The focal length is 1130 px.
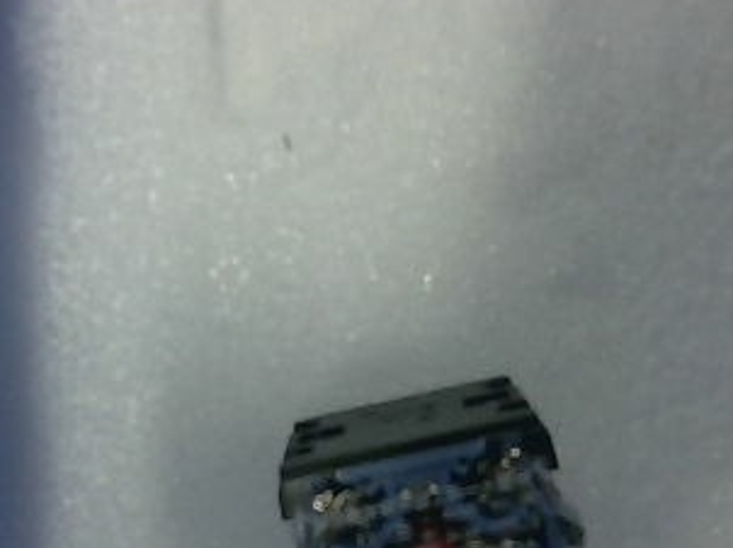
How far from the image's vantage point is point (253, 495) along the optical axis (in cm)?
16.5

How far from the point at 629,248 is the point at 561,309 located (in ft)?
0.04

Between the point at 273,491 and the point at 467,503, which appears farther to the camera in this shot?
the point at 273,491

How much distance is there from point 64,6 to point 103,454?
0.213ft

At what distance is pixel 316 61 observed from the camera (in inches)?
6.29

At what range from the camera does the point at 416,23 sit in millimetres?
159

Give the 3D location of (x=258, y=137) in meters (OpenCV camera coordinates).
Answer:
(-0.015, -0.020, 0.161)

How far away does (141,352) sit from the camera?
0.16m

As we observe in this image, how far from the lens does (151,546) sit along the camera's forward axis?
166 millimetres

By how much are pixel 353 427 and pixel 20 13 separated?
0.246 feet

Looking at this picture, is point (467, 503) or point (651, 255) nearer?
point (467, 503)

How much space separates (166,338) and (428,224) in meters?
0.04

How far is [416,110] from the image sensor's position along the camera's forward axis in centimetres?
16.0

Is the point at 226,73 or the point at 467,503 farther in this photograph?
the point at 226,73

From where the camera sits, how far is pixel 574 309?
0.535 ft

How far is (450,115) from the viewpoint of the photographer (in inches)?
6.30

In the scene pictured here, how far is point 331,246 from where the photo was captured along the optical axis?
0.16 m

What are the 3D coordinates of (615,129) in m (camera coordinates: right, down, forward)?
(0.035, -0.020, 0.160)

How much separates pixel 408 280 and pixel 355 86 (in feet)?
0.09

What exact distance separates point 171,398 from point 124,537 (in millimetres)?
22

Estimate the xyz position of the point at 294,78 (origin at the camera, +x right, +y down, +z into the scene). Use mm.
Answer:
(-10, -28, 160)
